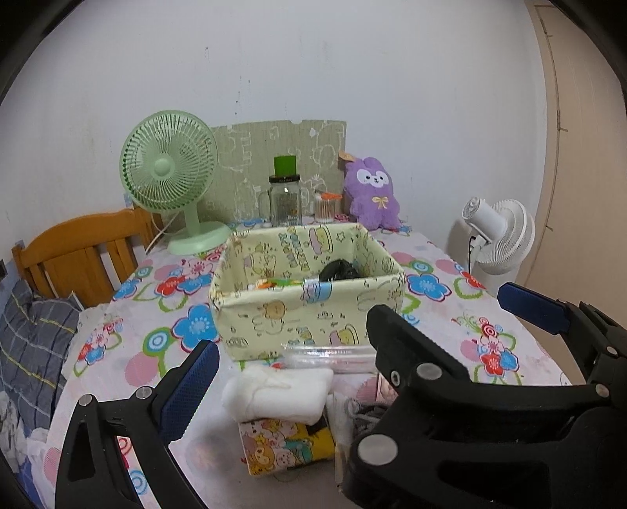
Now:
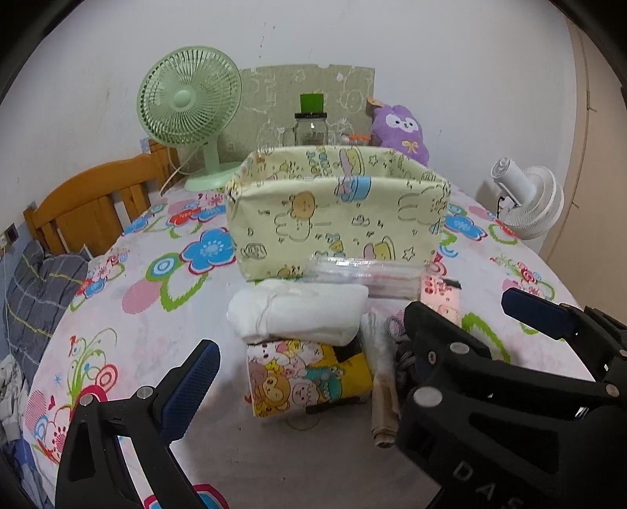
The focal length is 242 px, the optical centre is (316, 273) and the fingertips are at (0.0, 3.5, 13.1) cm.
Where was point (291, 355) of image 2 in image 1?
[273, 430]
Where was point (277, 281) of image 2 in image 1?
[258, 368]
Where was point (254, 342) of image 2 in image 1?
[244, 421]
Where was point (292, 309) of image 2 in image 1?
[272, 400]
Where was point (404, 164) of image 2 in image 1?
[368, 244]
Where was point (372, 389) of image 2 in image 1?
[334, 455]
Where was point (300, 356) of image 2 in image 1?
[280, 430]
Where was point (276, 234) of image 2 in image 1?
[254, 330]
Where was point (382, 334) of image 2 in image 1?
[342, 413]
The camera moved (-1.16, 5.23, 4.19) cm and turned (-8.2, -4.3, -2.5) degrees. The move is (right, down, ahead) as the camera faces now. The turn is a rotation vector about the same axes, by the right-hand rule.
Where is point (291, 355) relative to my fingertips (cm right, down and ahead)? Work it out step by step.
In image 1: (273, 430)
Lens distortion: too large to triangulate
Depth by eye ≈ 14.6 cm
Right of the camera ≈ -1.5 cm
Down from the camera ≈ 5.2 cm
Offset = (right, down, depth) - fingertips = (-1.5, 5.2, 14.6) - (0.0, 3.5, 13.1) = (-1.5, 1.7, 1.5) cm
If I closed now, would that point be between the fingertips? no
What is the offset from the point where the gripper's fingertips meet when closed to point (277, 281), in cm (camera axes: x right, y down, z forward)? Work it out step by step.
In image 1: (258, 368)
Lens distortion: too large to triangulate
Depth by eye ≈ 19.1 cm
Right of the camera = (x - centre x) × depth / focal length = (277 - 316) × 19.1 / 242 = -3.1 cm
Down from the camera = (y - centre y) × depth / focal length = (281 - 273) × 19.1 / 242 = 0.6 cm
Offset = (right, down, depth) - fingertips = (-3.1, 0.6, 19.1) - (0.0, 3.5, 13.1) = (-3.1, -2.9, 6.0) cm
If I closed now, would that point be between the fingertips? no
